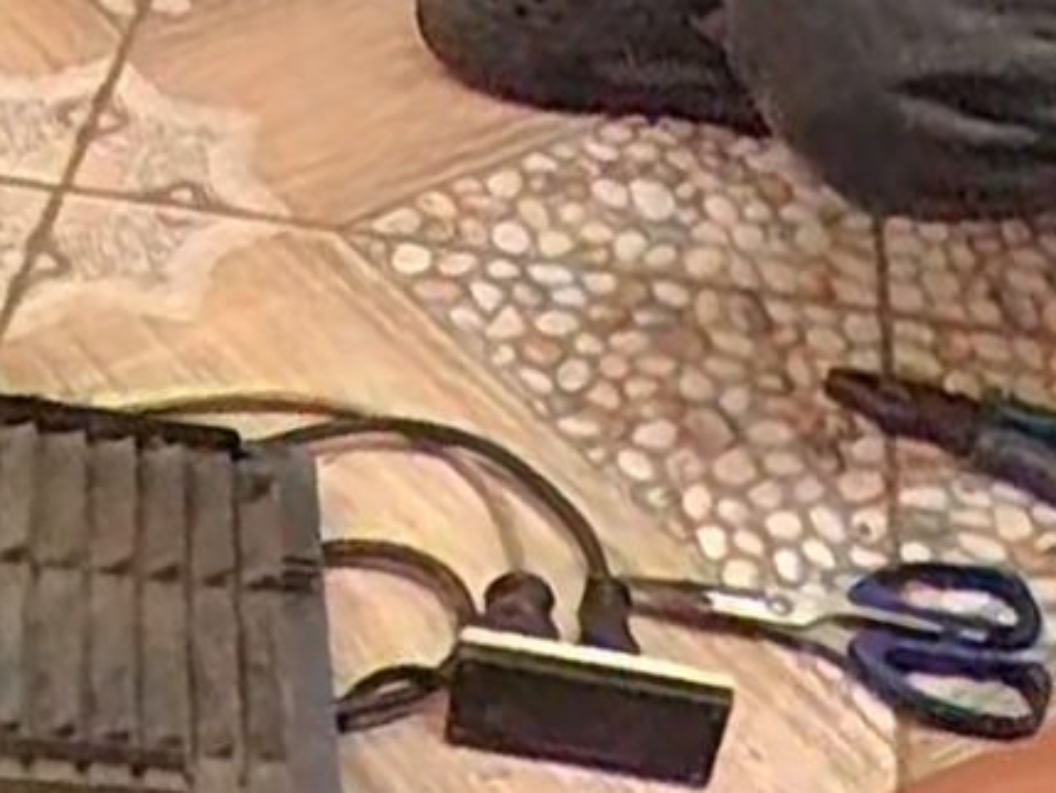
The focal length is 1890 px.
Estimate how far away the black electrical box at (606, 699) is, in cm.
69.2
